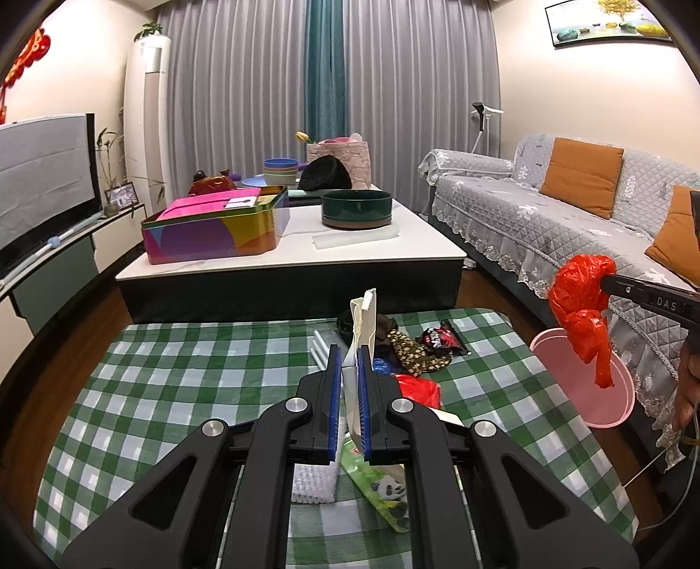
the spot at (167, 393) depth from viewpoint:
0.270 m
distance camera to the spot at (533, 431):
0.218 m
nearest pick (the spot at (413, 75), the spot at (549, 447)):
the spot at (549, 447)
point-to-point distance the spot at (372, 496)–the spot at (549, 447):
0.201 m
distant one of the spot at (372, 496), the spot at (280, 359):
the spot at (280, 359)
estimated 3D distance, the spot at (413, 75) to the spot at (167, 393):
2.506 m
